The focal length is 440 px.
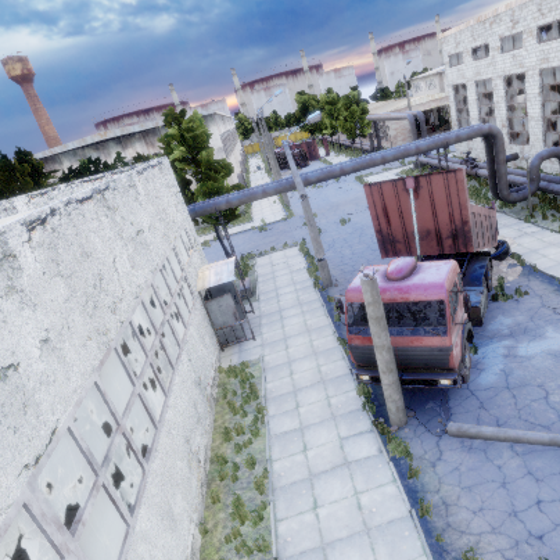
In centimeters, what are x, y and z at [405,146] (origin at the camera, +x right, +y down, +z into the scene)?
(679, -713, 2321)

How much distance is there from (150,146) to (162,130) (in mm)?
1798

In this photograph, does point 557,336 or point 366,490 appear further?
point 557,336

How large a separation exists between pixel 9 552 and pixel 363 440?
9.62 meters

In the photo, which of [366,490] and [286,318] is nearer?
[366,490]

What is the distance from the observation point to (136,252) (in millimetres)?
12695

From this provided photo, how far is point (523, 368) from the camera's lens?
12.3 m

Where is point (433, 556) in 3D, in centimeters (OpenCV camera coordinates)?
(304, 546, 829)

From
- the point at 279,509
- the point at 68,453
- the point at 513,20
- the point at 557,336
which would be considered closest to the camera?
the point at 279,509

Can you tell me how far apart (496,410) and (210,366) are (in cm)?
997

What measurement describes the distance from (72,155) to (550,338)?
41.5 m

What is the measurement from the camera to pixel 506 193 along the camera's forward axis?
2330 centimetres

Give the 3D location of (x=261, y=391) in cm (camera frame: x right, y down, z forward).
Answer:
(-57, 391, 1560)

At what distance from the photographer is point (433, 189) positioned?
12.9m

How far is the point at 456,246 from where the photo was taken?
43.8 ft

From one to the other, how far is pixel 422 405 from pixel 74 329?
358 inches

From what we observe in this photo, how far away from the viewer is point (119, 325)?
10.1m

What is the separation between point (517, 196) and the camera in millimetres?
23444

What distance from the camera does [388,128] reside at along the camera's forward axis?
58.5 m

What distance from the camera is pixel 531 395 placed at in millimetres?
11237

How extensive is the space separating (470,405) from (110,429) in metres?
12.2

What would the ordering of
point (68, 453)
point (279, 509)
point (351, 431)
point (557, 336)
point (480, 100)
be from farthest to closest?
point (480, 100) > point (68, 453) > point (557, 336) > point (351, 431) > point (279, 509)

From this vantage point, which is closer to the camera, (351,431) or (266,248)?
(351,431)
